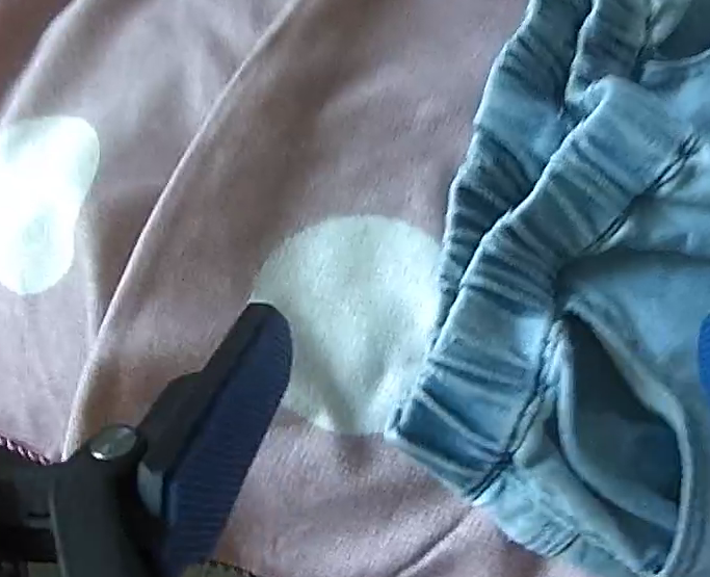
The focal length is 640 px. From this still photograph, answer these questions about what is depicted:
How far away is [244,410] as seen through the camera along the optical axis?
10.2 cm

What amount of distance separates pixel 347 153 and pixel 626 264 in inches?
4.06

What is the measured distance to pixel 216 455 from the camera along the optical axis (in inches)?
3.57

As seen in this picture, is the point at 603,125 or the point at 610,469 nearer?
the point at 610,469

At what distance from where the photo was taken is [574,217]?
18.6cm

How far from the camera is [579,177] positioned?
0.597ft

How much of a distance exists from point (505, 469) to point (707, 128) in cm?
15.8

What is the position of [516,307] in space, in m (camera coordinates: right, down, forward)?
(0.045, 0.006, 0.175)

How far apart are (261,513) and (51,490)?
130mm

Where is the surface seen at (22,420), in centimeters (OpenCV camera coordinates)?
(-12.9, 5.6, 21.9)

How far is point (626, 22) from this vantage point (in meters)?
0.210

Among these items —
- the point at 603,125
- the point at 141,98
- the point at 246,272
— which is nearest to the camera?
the point at 603,125

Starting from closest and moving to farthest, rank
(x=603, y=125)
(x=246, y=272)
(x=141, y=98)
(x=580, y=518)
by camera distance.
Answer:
(x=580, y=518)
(x=603, y=125)
(x=246, y=272)
(x=141, y=98)

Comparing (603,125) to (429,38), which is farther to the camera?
(429,38)

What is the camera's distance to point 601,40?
207mm

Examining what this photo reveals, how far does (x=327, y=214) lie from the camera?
0.698 ft

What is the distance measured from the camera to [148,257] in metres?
0.198

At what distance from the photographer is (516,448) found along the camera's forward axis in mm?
161

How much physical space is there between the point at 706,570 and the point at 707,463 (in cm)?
3.4

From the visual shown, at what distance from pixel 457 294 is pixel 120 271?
108mm

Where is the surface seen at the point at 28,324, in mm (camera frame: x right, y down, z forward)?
(-123, 20, 218)

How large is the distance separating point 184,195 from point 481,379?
0.363 feet

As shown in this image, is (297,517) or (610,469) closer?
(610,469)
